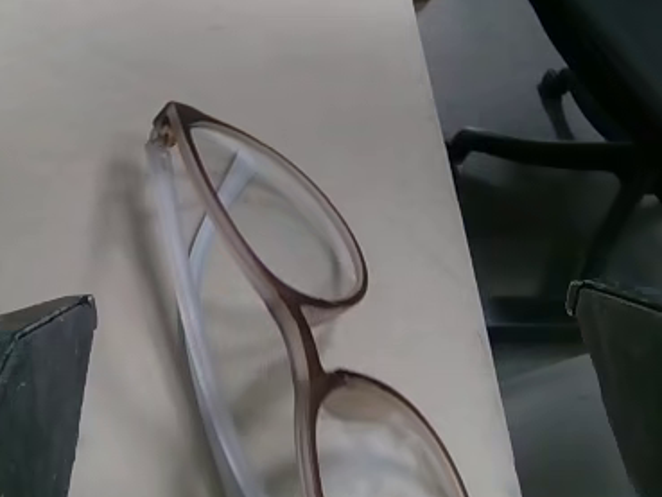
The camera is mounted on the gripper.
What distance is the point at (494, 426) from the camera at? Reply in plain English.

From the look of it, the point at (494, 426) is 16.1 cm from the camera.

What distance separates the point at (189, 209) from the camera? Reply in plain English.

From the viewpoint of this photo, the point at (189, 209) is 16.7 cm away.

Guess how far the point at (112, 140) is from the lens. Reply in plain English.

The depth of the point at (112, 140) is 17.1 cm.

